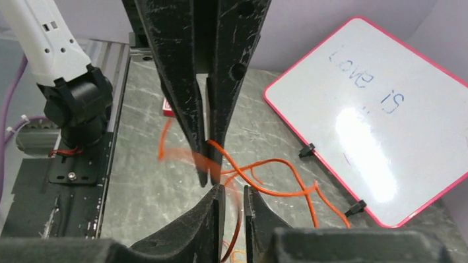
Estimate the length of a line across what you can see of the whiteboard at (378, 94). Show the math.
Physical size ~ 41.6 cm
Opposite edges: (327, 38), (459, 182)
Apparent size = sqrt((459 - 327)**2 + (182 - 38)**2) = 195 px
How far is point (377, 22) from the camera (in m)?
0.727
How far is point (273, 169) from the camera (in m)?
0.582
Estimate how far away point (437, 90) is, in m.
0.550
